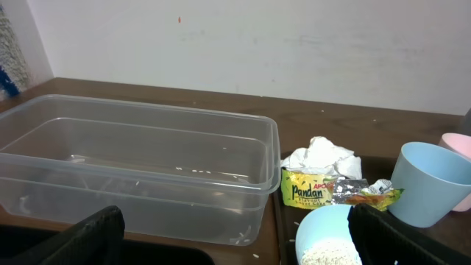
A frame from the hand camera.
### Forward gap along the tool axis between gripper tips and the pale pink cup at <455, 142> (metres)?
approx. 0.207 metres

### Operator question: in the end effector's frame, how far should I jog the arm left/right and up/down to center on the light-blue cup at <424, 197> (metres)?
right 0.203 metres; down 0.104 metres

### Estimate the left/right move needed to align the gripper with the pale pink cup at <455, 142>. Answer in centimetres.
right 29.0 centimetres

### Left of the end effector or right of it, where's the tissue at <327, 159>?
right

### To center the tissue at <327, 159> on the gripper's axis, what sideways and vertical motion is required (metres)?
right 0.134 metres; down 0.118 metres

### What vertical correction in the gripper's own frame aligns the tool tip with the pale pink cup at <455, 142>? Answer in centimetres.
down 7.8 centimetres

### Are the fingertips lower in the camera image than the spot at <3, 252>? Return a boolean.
false

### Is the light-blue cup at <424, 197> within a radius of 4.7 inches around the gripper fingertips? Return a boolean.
false

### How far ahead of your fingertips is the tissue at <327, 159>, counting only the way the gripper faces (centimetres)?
approx. 23.0 centimetres

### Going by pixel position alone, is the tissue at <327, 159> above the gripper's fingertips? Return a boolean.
true

